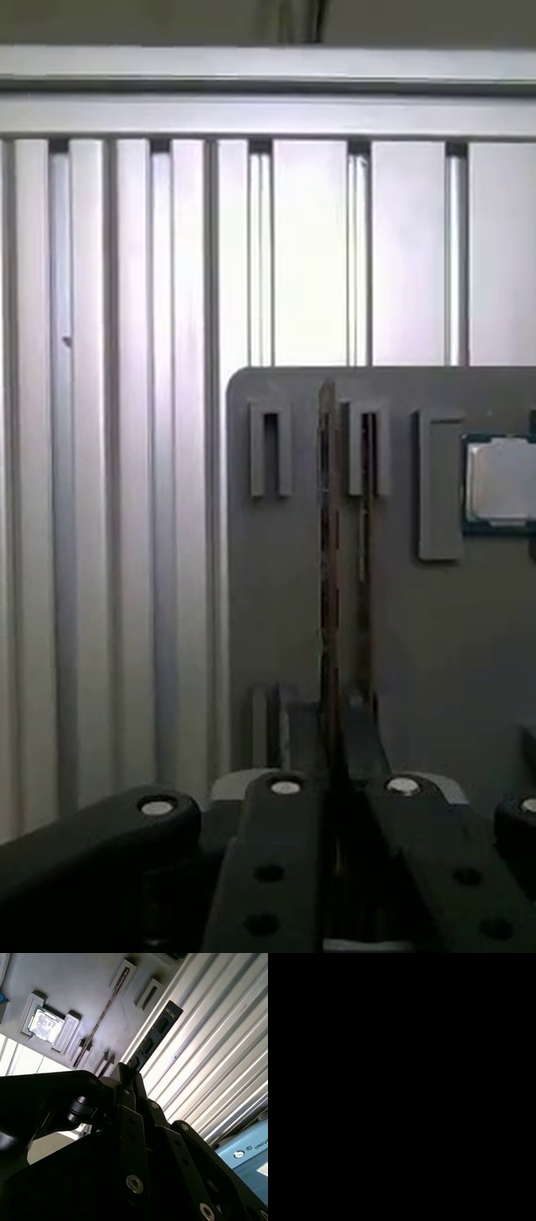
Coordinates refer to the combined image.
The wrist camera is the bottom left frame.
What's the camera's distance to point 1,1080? Depth: 7.8 cm.
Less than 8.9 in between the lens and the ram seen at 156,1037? Yes.
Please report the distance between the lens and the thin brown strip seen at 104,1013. That's 27.5 cm.
